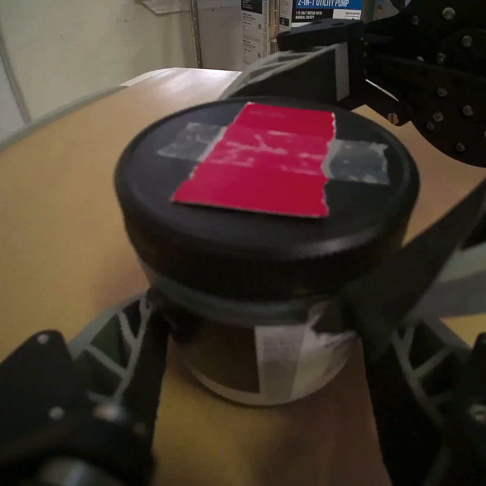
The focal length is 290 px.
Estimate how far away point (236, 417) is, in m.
0.094
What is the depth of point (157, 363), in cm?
8.5
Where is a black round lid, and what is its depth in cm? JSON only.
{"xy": [247, 256], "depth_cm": 5.0}
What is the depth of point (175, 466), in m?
0.080
